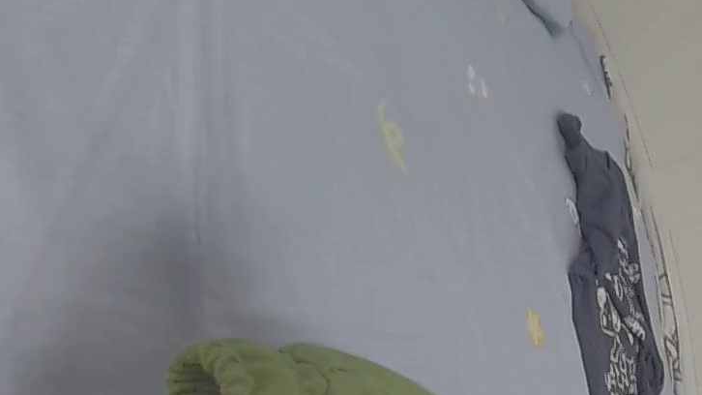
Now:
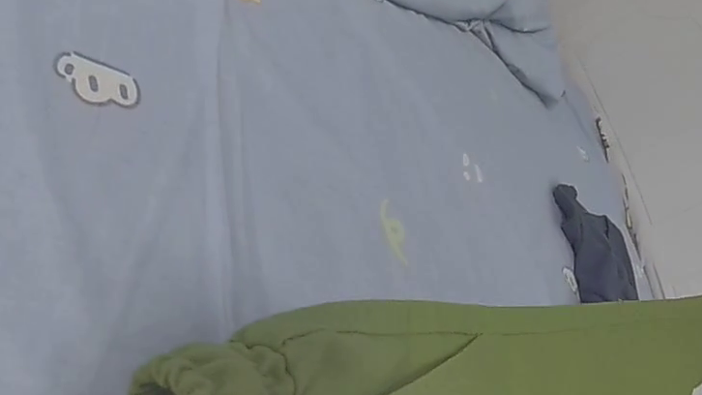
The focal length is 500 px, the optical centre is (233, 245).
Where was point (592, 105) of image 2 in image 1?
[597, 44]
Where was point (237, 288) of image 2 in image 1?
[211, 179]
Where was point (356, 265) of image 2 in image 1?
[350, 168]
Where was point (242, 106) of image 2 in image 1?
out of view
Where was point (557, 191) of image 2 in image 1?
[561, 119]
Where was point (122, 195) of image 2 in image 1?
[75, 63]
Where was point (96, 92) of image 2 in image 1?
out of view
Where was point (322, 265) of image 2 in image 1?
[312, 164]
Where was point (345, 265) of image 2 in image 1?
[338, 167]
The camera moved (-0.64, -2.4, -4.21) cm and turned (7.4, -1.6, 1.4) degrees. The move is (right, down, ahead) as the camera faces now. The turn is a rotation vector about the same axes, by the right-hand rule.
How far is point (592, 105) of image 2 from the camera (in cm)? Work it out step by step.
In image 1: (597, 44)
Lens distortion: too large to triangulate
Depth by eye: about 102.6 cm
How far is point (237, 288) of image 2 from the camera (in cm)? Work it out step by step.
In image 1: (211, 179)
Lens distortion: small
Corrected for the turn = (211, 179) rotated by (-7.4, 1.6, -1.4) degrees = (224, 244)
Shift in y = 244 - 288 = -44 px
Pixels from centre = 244 - 245 = -1 px
Depth = (focal length * move down - pixels from centre * move ahead) / shift = (500 * (-2.4) - (-1) * (-4.21)) / (-44) = (-1200 - 4.21) / (-44) = -1204.21 / (-44) = 27.4 cm
